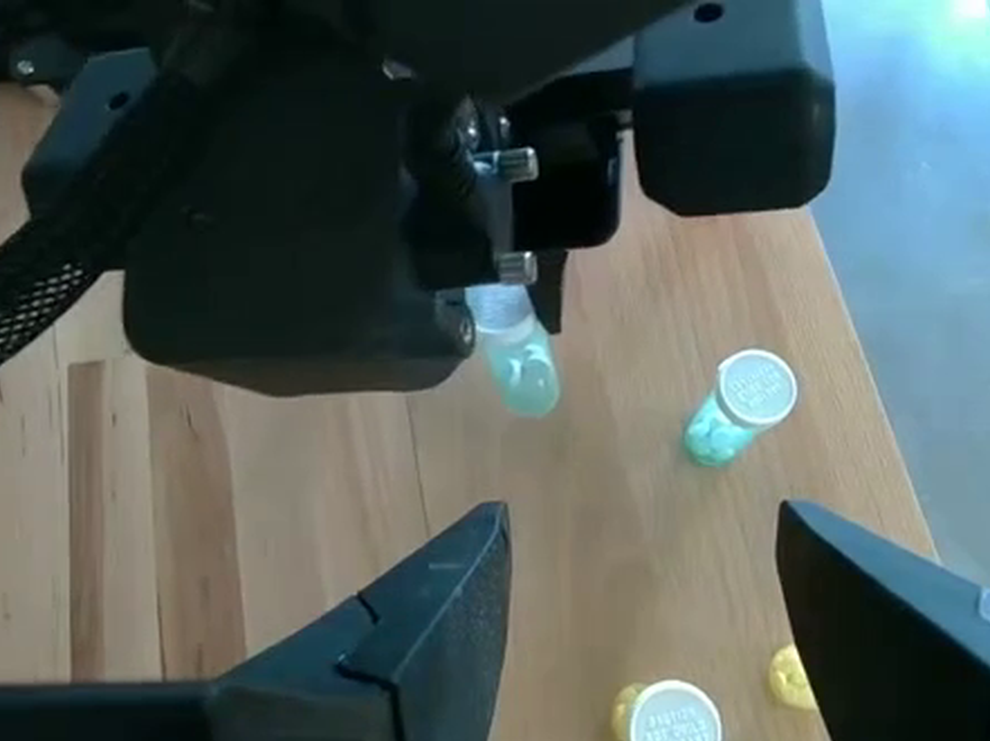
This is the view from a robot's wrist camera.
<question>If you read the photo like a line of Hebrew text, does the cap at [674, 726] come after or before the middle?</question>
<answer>before</answer>
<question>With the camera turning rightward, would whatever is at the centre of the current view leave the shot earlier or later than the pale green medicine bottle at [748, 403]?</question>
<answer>earlier</answer>
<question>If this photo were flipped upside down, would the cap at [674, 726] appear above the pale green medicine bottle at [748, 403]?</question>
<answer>yes</answer>
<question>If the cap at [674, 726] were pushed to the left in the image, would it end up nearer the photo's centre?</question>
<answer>yes</answer>
